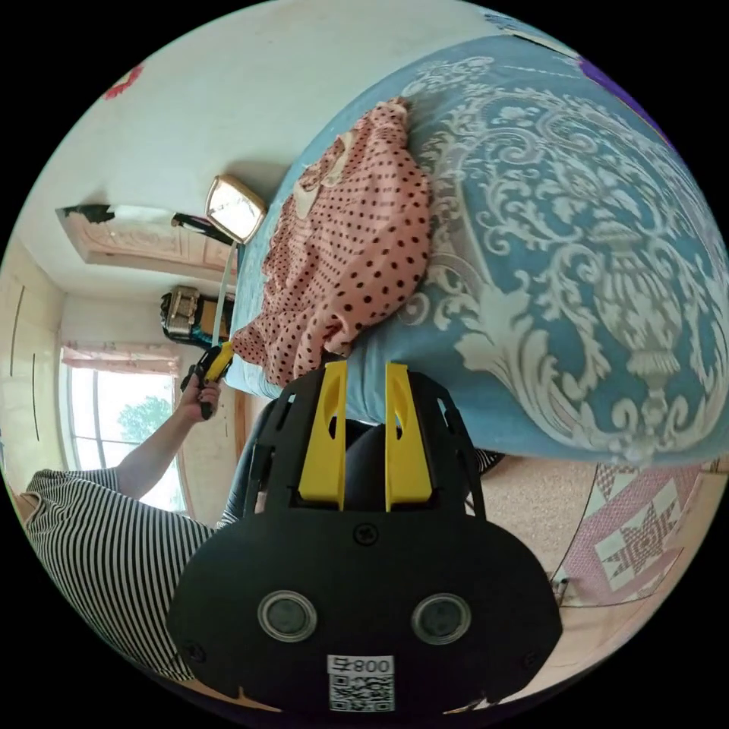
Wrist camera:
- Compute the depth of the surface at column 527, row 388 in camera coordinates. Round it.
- 10cm
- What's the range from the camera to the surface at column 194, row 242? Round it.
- 114cm
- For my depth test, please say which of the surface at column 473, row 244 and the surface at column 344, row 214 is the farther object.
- the surface at column 344, row 214
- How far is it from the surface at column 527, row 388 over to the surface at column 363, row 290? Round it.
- 14cm
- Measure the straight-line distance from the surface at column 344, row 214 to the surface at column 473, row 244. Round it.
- 19cm
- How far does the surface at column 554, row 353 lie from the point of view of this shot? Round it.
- 9cm
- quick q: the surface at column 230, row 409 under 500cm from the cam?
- yes
